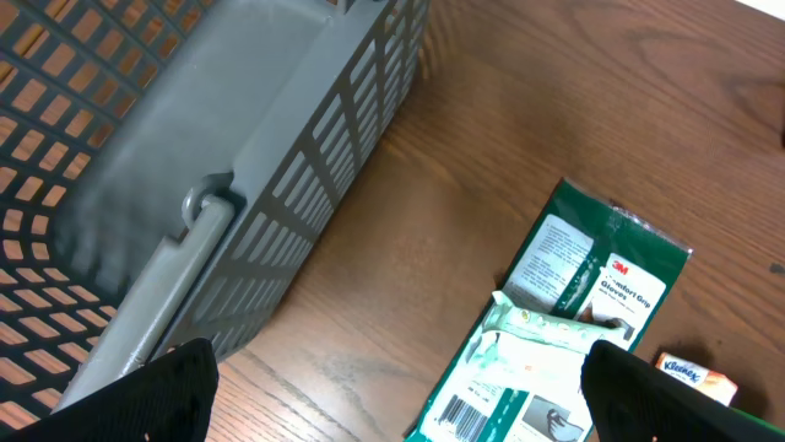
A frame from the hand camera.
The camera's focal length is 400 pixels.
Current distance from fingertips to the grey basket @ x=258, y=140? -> 9.1 cm
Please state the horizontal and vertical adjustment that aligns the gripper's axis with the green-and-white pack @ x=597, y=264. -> Right 19.4 cm, then down 13.3 cm
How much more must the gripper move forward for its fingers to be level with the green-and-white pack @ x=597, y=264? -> 25.4 cm
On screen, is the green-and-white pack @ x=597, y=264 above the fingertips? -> Yes
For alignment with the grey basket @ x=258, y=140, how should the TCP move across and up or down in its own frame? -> Left 4.8 cm, then up 3.6 cm
